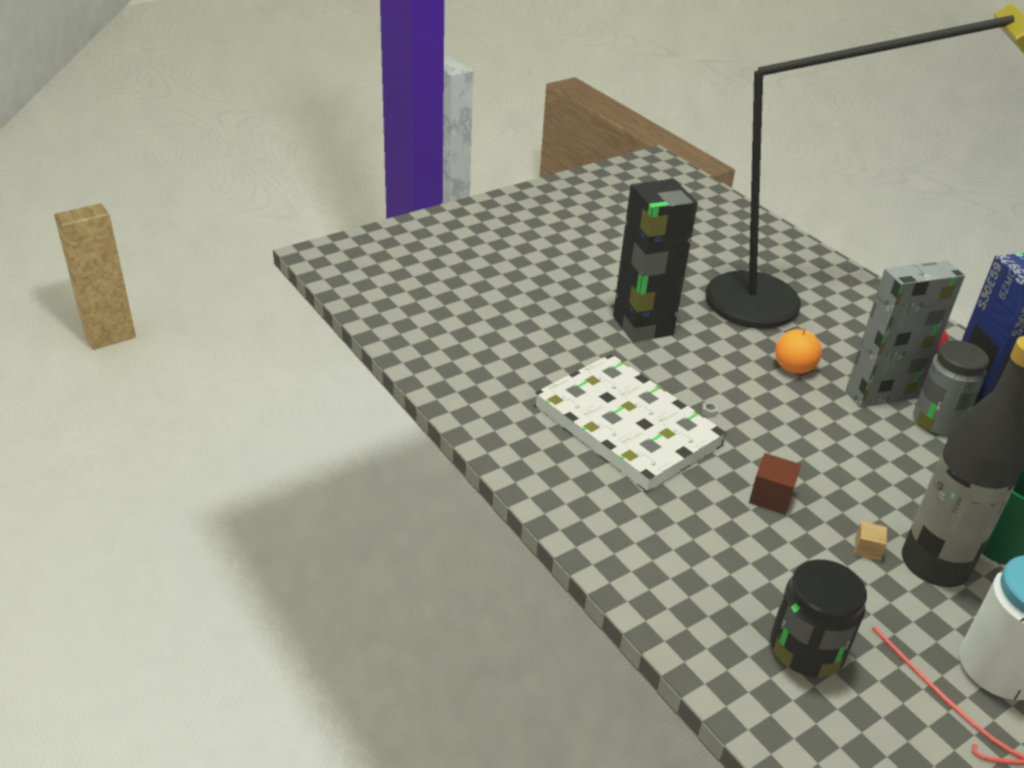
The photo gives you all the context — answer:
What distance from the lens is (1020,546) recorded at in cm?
113.6

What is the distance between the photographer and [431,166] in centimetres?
236.6

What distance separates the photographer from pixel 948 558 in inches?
43.30

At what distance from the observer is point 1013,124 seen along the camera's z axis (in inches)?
165.59

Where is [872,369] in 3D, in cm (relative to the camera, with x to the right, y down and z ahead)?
(46.6, -1.9, 132.6)

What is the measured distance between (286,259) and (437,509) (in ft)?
2.92

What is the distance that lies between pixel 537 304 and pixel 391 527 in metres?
0.91

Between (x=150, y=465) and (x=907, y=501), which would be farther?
(x=150, y=465)

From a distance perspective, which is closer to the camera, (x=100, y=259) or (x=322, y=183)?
(x=100, y=259)

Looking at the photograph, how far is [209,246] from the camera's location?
3.15 meters

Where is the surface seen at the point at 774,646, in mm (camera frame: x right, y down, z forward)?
(265, 265, 1036)

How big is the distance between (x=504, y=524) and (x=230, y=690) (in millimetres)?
682

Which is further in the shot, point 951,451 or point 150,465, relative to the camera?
point 150,465

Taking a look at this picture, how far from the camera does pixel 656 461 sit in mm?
1230

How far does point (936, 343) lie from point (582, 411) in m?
0.47

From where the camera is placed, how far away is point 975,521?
1.06 m

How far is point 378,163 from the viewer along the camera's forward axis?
364.6cm

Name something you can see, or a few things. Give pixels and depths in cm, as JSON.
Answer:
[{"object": "box", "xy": [653, 258], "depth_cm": 137.6}, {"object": "block", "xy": [774, 483], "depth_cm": 118.2}]
